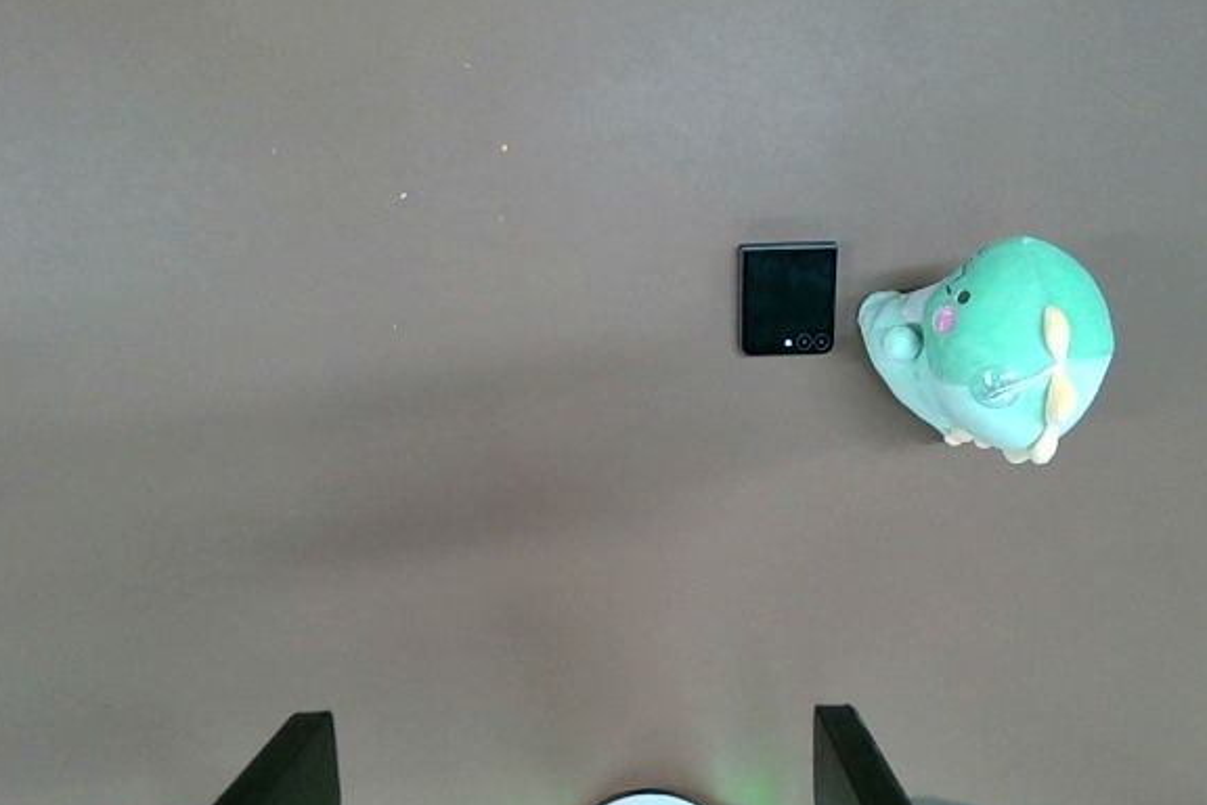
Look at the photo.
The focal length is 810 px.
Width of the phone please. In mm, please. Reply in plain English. Width-wise, the phone comes in at 70 millimeters.
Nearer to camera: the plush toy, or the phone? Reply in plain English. Comparing the plush toy and the phone, the smaller distance from the camera belongs to the plush toy.
